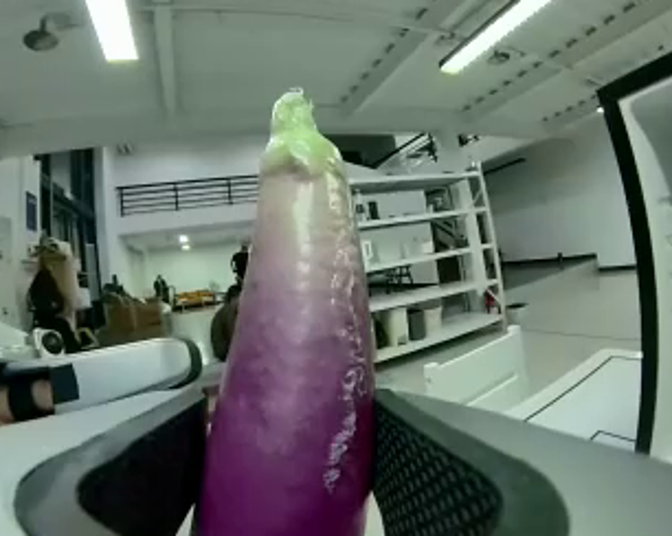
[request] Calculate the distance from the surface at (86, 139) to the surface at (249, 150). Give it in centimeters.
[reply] They're about 284.0cm apart.
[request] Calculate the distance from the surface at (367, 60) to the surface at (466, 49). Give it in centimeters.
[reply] They're about 97.5cm apart.
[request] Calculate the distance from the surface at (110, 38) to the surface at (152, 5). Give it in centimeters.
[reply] They're about 30.9cm apart.
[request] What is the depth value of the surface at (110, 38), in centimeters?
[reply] Close to 132.9cm.
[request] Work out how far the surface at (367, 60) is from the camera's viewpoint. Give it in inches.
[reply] 109.9in from the camera.
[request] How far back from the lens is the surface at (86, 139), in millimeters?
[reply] About 2606mm.
